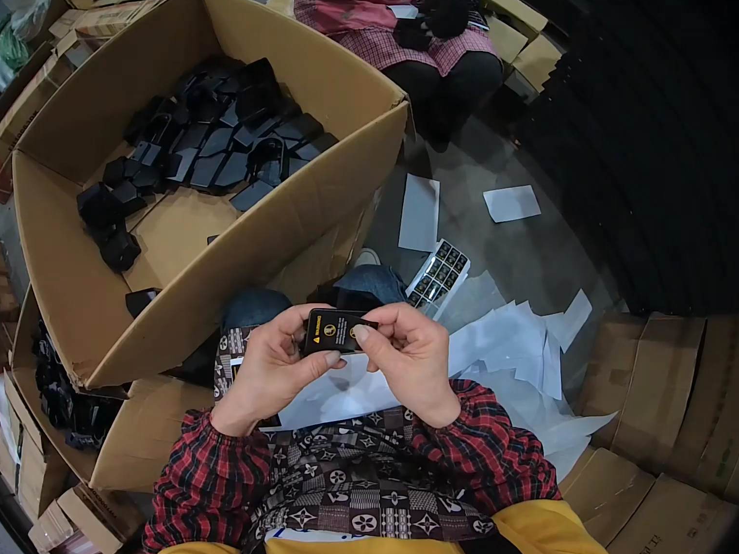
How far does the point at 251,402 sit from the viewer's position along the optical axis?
0.683 ft

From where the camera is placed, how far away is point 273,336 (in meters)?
0.22

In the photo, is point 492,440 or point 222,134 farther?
point 222,134

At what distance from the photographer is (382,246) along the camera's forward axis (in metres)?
0.83

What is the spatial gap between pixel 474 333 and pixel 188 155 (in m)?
0.85

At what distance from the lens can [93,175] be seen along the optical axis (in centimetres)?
49.8

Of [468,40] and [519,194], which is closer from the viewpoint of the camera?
[468,40]

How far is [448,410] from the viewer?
0.23 metres

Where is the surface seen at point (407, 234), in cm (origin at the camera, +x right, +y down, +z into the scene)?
(10.9, -12.1, 84.6)

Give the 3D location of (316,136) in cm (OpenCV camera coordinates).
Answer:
(-9.6, -27.5, 52.8)

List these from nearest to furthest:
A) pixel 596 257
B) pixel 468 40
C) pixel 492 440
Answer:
pixel 492 440 → pixel 468 40 → pixel 596 257

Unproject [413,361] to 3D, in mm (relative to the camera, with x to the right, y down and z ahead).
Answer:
(35, 67, 228)

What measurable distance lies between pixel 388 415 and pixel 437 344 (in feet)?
0.66

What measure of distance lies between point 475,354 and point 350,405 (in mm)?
549

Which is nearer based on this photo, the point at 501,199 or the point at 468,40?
the point at 468,40

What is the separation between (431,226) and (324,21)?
64.2cm

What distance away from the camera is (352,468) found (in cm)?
33.3

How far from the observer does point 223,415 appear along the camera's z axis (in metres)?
0.21

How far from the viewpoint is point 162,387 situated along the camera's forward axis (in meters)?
0.53

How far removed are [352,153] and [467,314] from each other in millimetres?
650

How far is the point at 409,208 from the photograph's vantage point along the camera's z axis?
861mm

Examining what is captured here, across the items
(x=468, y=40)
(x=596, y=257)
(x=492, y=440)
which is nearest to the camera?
(x=492, y=440)

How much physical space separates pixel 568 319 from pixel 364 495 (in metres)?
1.00
